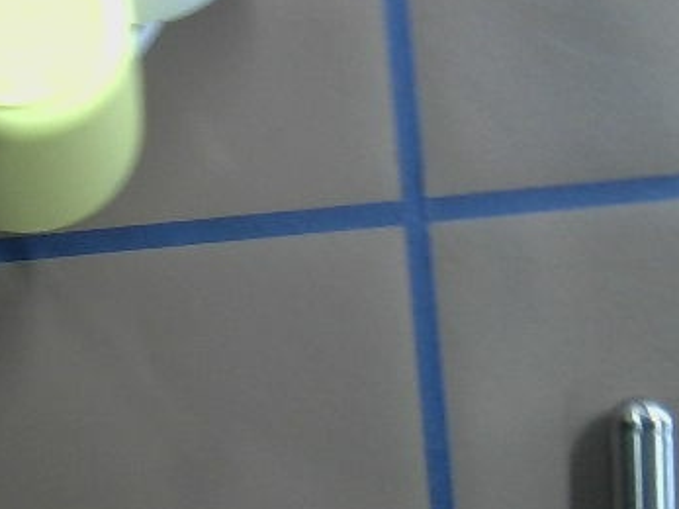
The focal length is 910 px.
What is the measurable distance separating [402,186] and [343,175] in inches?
0.93

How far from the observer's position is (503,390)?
14.40 inches

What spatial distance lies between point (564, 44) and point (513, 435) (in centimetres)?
15.4

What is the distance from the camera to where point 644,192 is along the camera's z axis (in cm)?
37.4

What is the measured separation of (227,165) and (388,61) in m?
0.075

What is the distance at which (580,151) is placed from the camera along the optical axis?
373mm

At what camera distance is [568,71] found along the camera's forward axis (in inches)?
14.75

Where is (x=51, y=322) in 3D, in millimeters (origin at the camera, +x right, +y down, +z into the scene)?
(-115, 27, 355)

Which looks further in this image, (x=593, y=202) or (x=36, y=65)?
(x=593, y=202)

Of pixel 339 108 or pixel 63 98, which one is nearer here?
pixel 63 98

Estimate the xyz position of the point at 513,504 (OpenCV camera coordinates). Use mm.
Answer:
(69, 99, 363)

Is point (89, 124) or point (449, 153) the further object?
point (449, 153)

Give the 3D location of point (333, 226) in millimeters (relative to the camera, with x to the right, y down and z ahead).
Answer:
(-3, -11, 366)

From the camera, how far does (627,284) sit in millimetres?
372

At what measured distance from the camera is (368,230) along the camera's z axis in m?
0.366

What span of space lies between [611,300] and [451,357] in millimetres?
66

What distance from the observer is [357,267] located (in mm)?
365

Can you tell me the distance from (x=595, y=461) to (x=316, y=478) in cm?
11.0

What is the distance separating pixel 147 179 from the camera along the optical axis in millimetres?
362

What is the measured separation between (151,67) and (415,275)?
133mm

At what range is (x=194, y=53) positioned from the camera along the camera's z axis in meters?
0.365
